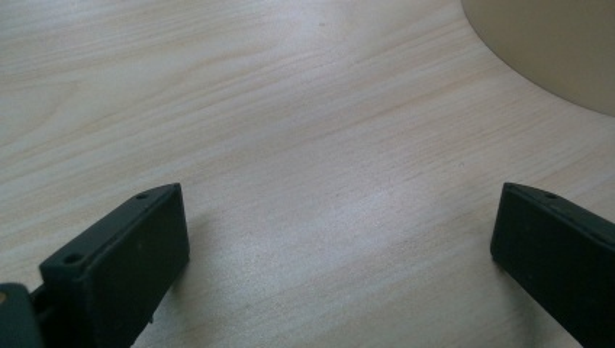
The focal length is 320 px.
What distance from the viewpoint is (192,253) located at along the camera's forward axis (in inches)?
4.30

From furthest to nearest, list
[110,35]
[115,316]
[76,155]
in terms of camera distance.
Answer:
1. [110,35]
2. [76,155]
3. [115,316]

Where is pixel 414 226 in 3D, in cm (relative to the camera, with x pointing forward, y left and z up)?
(11.6, -3.9, -1.9)

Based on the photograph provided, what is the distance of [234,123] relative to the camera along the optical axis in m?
0.131

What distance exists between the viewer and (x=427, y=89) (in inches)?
5.57

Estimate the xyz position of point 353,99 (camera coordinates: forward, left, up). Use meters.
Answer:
(0.138, -0.020, 0.033)

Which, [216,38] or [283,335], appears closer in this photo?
[283,335]

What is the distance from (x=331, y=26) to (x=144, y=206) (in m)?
0.126

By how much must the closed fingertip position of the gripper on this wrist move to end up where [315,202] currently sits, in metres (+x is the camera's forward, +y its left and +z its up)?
(0.005, 0.007, -0.003)

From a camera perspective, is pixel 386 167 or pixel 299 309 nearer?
pixel 299 309

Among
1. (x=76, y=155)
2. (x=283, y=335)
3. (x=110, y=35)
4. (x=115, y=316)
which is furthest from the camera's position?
(x=110, y=35)

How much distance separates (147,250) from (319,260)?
0.190ft

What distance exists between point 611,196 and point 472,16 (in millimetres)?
101

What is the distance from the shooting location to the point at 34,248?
0.108 meters

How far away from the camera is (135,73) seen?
140 mm

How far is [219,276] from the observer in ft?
0.350

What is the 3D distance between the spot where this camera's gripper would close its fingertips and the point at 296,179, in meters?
0.017

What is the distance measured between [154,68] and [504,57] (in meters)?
0.163

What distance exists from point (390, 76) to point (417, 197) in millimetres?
59

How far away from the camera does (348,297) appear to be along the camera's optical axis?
0.345 ft

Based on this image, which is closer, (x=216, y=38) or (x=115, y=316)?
(x=115, y=316)

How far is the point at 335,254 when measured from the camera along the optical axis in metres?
0.111

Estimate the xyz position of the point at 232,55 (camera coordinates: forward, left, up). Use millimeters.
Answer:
(146, 35, 55)

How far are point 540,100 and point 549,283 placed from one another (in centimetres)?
10.1

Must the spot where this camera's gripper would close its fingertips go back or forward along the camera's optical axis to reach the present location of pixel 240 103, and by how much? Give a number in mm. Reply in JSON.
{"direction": "forward", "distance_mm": 22}

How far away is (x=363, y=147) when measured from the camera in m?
0.128

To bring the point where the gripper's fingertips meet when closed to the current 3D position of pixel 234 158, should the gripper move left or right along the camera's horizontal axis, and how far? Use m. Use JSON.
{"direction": "left", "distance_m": 0.039}
